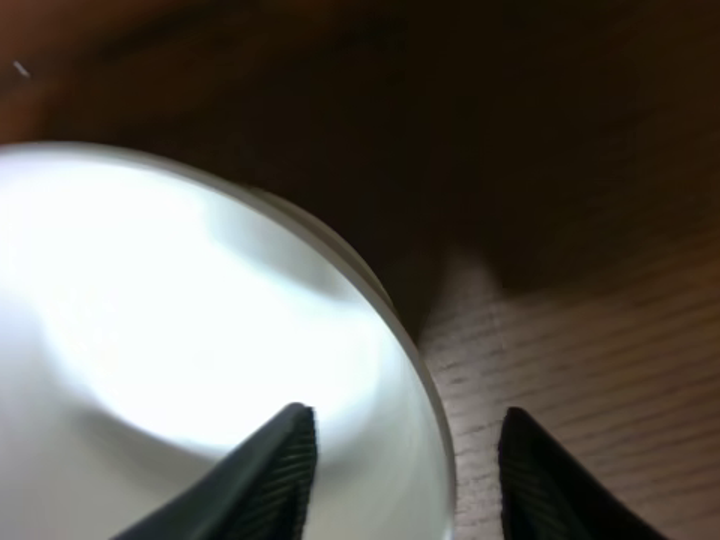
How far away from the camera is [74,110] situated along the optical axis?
0.12 m

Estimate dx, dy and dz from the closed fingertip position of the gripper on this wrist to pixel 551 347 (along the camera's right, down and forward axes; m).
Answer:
(0.042, -0.014, 0.028)

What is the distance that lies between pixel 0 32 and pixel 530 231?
130 millimetres

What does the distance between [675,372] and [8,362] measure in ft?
0.61

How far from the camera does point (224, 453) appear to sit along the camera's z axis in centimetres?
15.2

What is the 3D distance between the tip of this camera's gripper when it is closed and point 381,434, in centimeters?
4.5

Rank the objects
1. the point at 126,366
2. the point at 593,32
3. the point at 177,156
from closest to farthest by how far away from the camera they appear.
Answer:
1. the point at 593,32
2. the point at 177,156
3. the point at 126,366

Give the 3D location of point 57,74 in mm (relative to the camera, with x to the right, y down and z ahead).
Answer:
(-69, -45, 118)

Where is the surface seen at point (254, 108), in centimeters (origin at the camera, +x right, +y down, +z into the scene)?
(-2.4, -3.7, 11.4)

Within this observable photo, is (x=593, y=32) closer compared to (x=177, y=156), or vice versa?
(x=593, y=32)

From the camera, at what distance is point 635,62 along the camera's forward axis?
0.326ft

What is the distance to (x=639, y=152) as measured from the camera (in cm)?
10.5

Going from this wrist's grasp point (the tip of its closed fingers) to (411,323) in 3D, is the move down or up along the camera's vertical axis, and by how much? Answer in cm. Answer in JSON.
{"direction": "up", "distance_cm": 2.1}

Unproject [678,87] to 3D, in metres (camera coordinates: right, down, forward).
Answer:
(0.070, -0.040, 0.100)

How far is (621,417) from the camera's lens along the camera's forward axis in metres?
0.13

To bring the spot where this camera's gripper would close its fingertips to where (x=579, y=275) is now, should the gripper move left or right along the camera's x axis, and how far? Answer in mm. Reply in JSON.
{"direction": "right", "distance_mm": 46}

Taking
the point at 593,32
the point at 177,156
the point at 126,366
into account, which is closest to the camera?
the point at 593,32

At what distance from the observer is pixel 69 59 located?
116 mm

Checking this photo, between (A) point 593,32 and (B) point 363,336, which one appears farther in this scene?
(B) point 363,336

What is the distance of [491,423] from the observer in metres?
0.13

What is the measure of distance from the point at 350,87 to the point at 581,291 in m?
0.07

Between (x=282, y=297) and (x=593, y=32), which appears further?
(x=282, y=297)

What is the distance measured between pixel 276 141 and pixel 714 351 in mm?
122

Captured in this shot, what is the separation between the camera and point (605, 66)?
10.1cm

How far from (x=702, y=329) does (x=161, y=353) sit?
0.15 metres

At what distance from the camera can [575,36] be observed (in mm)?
100

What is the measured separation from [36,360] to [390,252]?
0.11 metres
